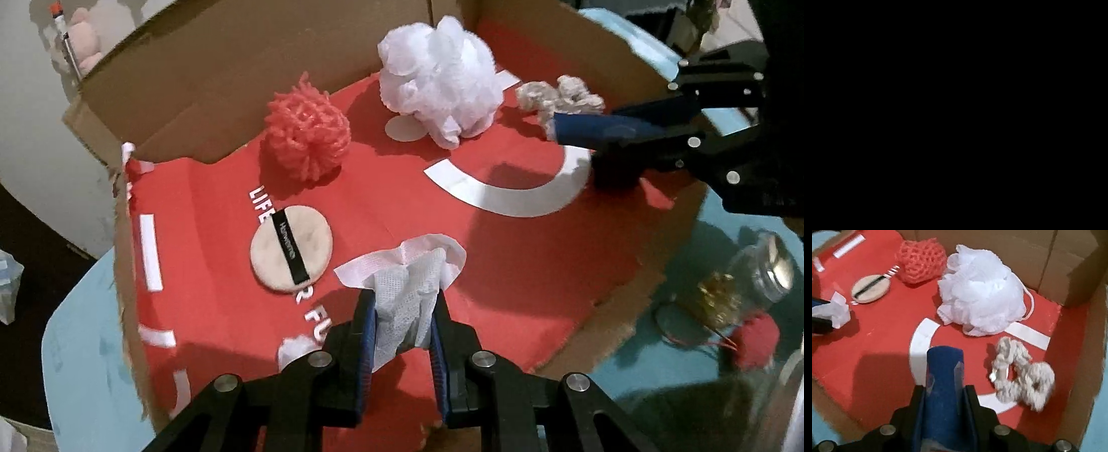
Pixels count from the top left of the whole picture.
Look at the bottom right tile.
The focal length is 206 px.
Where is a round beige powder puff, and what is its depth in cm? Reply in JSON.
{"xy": [871, 288], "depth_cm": 25.2}
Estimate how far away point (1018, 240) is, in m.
0.215
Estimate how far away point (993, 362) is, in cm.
17.8
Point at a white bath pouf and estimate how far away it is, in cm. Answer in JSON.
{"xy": [981, 289], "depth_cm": 17.8}
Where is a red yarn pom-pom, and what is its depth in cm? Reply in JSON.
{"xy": [921, 263], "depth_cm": 22.7}
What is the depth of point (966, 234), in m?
0.251
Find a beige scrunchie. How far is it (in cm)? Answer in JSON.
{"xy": [1023, 375], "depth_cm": 16.5}
